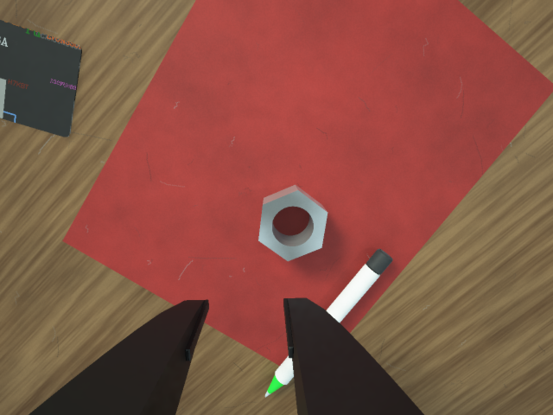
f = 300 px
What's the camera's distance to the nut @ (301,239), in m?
0.186 m or so.
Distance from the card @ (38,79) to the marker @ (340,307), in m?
0.233 m or so.
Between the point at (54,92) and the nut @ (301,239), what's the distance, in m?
Straight line: 0.172 m.
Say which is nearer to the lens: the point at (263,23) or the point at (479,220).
That would be the point at (263,23).
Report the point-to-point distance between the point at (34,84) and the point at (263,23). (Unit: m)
~0.139 m
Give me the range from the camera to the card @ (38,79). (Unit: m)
Roughly 0.174 m.
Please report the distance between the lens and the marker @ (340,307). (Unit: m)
Close to 0.199 m.
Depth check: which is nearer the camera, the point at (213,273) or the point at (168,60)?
It's the point at (168,60).
